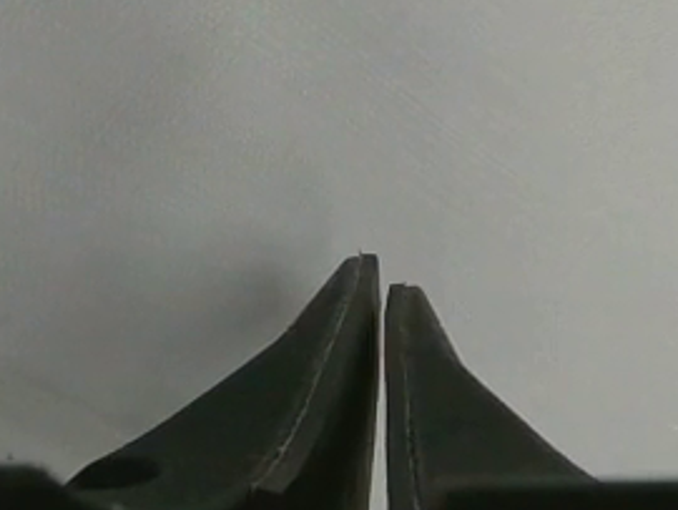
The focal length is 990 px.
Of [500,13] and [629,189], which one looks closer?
[500,13]

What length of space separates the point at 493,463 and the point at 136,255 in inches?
3.76

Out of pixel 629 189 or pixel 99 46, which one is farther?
pixel 629 189

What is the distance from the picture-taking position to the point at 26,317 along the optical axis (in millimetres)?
161

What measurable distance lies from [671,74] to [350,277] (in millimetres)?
82

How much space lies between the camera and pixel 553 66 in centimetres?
17.4

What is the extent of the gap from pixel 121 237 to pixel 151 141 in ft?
0.054

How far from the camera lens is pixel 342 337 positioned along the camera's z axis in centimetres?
11.8

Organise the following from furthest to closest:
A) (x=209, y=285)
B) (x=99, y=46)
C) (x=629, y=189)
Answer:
1. (x=629, y=189)
2. (x=209, y=285)
3. (x=99, y=46)

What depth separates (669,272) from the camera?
0.204 metres

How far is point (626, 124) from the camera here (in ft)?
0.606

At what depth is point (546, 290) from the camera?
194 millimetres

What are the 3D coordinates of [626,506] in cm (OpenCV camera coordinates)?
(1.0, 0.9, 3.3)

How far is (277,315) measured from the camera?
0.176m

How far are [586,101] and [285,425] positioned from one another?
0.111 metres

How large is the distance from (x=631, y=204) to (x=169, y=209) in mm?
91

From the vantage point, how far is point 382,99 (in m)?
0.166

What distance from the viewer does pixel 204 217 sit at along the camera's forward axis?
0.164 m

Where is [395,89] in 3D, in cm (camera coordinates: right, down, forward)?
(1.0, -2.8, 16.6)

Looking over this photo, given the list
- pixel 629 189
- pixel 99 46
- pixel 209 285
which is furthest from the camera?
pixel 629 189

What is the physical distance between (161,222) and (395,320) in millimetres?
53

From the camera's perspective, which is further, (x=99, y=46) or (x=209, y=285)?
(x=209, y=285)

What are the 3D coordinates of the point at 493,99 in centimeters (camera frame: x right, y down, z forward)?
(2.8, -2.8, 17.3)
